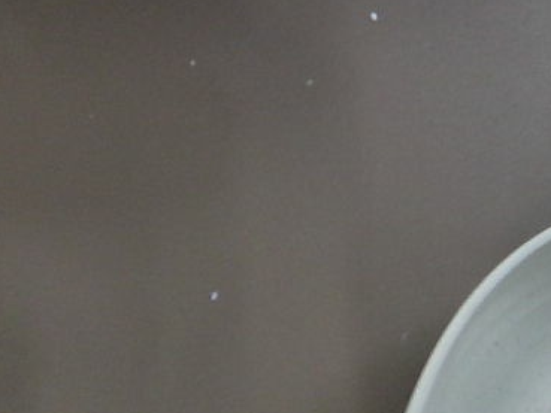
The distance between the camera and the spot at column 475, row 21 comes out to 0.244 metres.
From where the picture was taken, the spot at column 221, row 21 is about 0.238 metres away.
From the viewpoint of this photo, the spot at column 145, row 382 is 0.201 metres away.
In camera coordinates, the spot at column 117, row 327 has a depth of 0.206 metres.
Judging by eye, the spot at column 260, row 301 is 0.210 metres from the camera.
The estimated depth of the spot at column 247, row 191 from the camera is 0.220 metres.
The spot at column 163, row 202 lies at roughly 0.218 metres from the camera.
